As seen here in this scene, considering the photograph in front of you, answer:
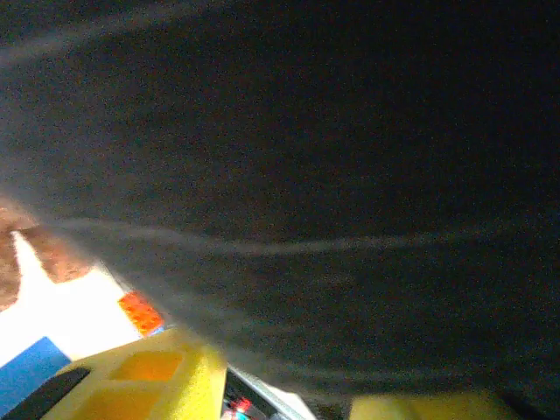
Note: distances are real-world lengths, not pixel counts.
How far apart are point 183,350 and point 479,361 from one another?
5.4 cm

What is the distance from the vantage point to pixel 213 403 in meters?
0.08

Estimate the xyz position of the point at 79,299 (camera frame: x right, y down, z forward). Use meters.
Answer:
(-0.326, 0.147, 0.558)

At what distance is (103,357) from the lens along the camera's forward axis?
0.07 meters

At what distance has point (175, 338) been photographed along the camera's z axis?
7.5cm

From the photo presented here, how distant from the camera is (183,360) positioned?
68mm

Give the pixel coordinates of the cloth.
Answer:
(332, 175)

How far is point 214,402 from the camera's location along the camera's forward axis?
7.8 centimetres

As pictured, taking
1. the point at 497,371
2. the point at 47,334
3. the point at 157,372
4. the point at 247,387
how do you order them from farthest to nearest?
the point at 47,334 → the point at 247,387 → the point at 157,372 → the point at 497,371

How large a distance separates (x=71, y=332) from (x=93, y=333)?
37 mm

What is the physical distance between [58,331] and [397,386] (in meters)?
0.63

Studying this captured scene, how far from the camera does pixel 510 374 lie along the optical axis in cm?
5.0

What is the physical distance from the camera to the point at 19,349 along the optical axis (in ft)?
1.66

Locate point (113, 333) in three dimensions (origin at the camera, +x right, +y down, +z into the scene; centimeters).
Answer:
(-29.5, 22.1, 61.0)

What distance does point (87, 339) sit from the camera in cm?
57.6

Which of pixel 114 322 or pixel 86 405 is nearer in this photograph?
pixel 86 405
